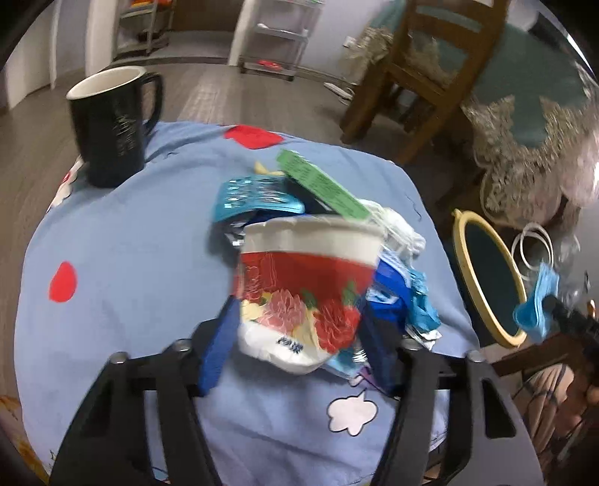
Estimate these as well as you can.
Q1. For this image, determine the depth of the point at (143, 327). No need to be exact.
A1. Its depth is about 0.13 metres.

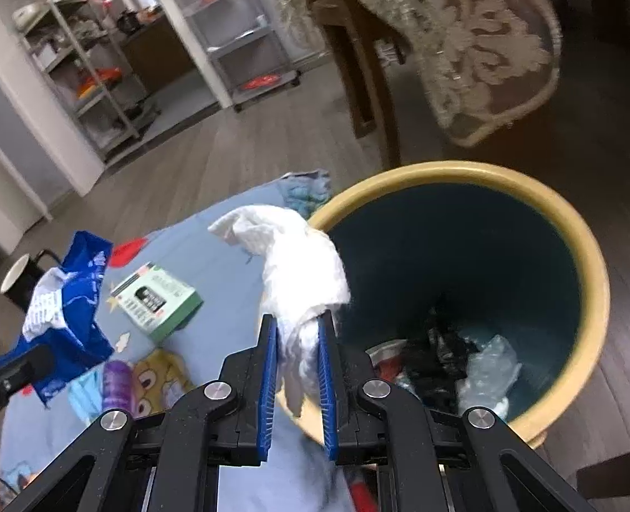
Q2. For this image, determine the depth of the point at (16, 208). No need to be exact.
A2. Its depth is about 2.02 metres.

